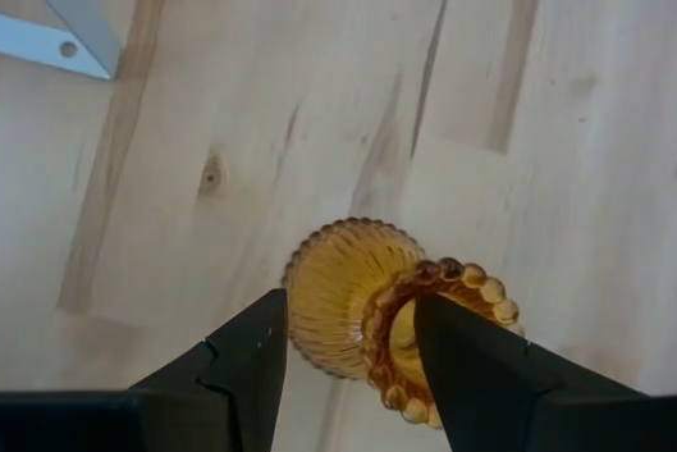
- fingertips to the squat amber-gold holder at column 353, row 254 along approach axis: 4.8 cm.
